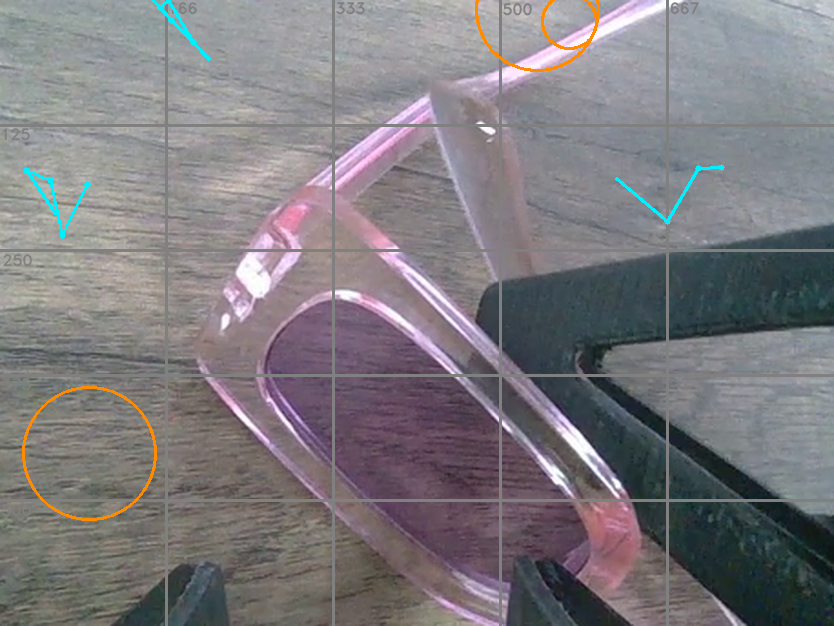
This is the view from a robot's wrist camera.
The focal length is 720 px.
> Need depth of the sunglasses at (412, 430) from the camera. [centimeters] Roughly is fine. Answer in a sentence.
The camera is separated from the sunglasses at (412, 430) by 12cm.
